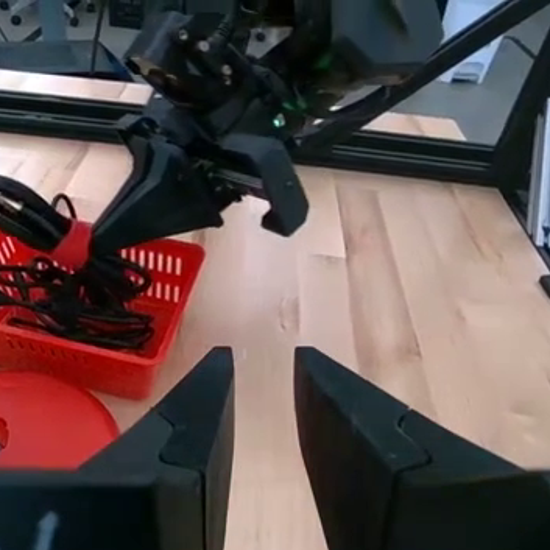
Distance from the fingertips to the red basket near (10,348): 23.4cm.
